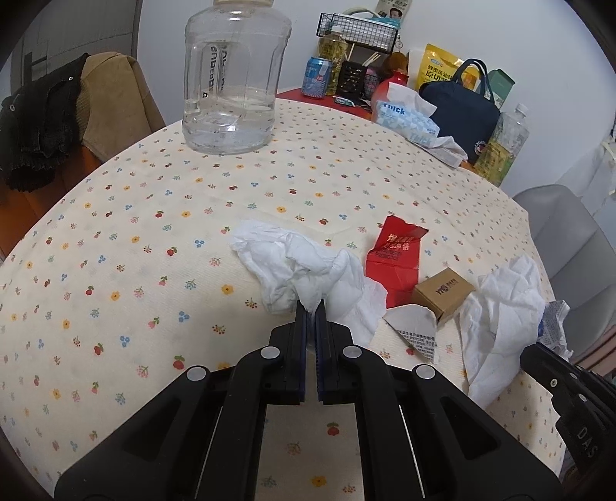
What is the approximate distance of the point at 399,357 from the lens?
132mm

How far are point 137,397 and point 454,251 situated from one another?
290 millimetres

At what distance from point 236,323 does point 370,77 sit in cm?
80.9

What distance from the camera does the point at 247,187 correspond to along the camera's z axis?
212mm

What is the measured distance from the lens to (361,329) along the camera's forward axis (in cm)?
12.8

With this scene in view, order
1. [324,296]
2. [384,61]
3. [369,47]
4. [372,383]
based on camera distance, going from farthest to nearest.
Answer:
[384,61] → [369,47] → [324,296] → [372,383]

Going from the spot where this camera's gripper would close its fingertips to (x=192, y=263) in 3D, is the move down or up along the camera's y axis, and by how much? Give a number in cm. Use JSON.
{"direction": "up", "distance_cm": 2.3}

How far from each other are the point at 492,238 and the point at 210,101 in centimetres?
40.2

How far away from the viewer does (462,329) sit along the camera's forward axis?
5.96 inches

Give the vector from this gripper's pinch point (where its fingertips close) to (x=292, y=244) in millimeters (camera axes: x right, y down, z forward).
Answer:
(-9, -36, 5)

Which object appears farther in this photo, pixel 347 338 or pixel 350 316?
pixel 350 316

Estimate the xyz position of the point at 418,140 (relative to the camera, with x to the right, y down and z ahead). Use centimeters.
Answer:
(23.2, -22.3, 42.1)

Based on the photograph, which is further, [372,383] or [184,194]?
[184,194]

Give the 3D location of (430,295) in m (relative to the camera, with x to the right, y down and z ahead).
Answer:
(0.073, 0.029, 0.125)

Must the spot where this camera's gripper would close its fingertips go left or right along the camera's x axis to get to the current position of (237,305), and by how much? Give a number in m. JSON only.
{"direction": "left", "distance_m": 0.042}

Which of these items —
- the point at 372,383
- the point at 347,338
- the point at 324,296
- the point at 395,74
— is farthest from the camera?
the point at 395,74

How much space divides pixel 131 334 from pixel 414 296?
0.173m

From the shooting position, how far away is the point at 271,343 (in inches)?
3.44

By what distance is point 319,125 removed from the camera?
0.367 m

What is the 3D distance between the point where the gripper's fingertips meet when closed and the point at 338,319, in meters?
0.019

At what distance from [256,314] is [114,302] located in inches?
3.84

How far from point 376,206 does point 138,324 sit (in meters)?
0.230

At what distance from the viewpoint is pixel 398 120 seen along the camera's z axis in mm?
404

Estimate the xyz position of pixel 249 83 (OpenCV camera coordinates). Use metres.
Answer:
(-0.062, -0.175, 0.206)

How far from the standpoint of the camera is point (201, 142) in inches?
9.30

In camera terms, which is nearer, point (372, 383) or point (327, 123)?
point (372, 383)

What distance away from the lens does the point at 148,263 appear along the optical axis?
13.8 cm
